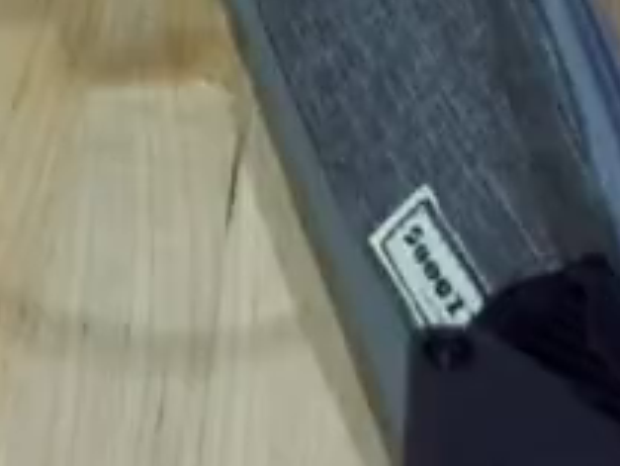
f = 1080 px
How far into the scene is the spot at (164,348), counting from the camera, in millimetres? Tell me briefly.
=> Estimated at 281 millimeters.
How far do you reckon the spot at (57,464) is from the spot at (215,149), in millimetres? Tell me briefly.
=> approx 98 millimeters
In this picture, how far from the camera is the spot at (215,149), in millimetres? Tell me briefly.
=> The spot at (215,149) sits about 312 millimeters away.
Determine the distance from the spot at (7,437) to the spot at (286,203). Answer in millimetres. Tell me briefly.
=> I get 95 millimeters.
